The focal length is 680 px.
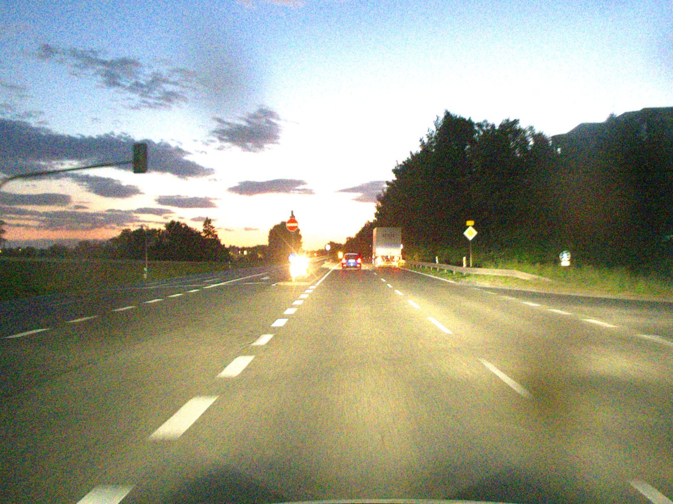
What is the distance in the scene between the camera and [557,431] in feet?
20.3

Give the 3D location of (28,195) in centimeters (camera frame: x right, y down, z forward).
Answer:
(-1387, -243, 3129)

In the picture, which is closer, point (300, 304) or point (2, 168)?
point (300, 304)

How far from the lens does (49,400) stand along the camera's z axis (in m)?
7.70

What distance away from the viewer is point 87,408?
734cm

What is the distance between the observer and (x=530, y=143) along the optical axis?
39.6m

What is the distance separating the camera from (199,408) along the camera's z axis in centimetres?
723

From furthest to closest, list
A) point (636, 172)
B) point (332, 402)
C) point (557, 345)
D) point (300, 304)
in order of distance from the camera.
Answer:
point (636, 172), point (300, 304), point (557, 345), point (332, 402)

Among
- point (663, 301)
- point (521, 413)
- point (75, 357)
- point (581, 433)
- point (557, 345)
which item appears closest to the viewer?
point (581, 433)

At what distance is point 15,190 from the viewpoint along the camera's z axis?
30518 millimetres

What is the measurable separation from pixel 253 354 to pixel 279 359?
816mm

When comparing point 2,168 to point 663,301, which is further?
point 2,168

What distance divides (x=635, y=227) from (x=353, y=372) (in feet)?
135

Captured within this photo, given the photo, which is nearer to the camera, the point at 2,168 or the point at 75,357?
the point at 75,357

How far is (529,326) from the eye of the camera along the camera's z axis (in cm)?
1513

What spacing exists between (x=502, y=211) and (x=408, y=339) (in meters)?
28.2

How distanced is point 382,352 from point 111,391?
15.2ft

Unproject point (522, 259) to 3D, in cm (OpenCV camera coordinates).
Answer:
(1046, 41, 3789)

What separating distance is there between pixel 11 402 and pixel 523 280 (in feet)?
84.5

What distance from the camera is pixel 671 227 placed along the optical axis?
139ft

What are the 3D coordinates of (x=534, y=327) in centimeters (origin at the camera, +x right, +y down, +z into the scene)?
(444, 161, 1509)

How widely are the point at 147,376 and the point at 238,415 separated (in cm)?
268

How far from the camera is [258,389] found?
323 inches
